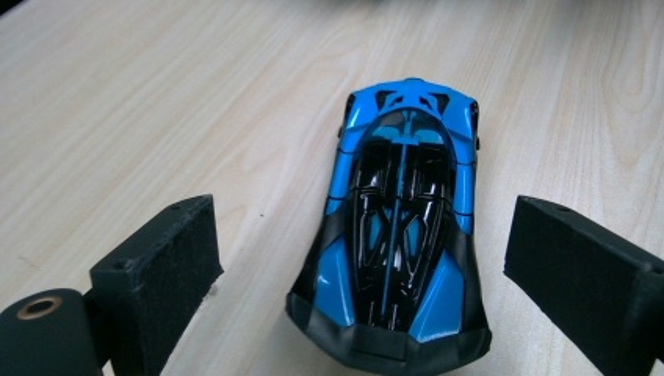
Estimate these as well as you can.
Judging by eye, the spot at <454, 105> is 171mm from the camera.
The z-distance from the camera to the blue toy car at <398, 227> is 131mm.
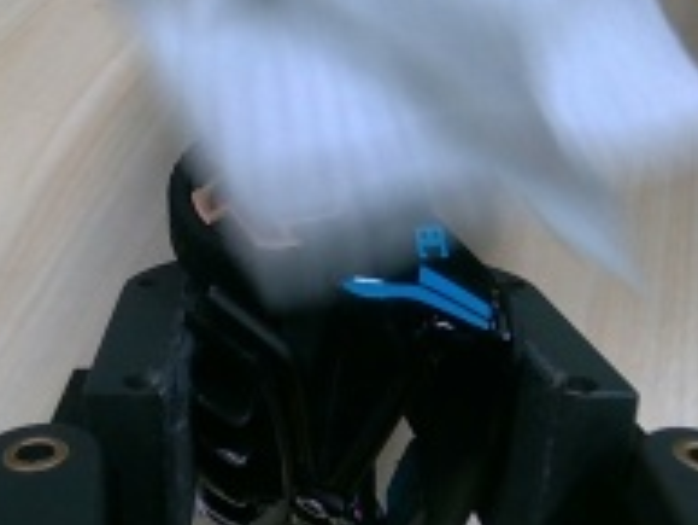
Judging by eye, the blurred wipe at <392, 38> is 75mm from the camera.
The z-distance from the camera to the spot at <70, 349> is 145mm.
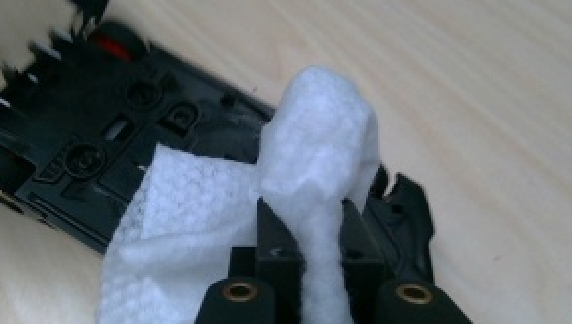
Judging by eye, the white wipe at <187, 220> is 94mm from the camera.
The z-distance from the camera to the spot at <311, 293> is 73mm.
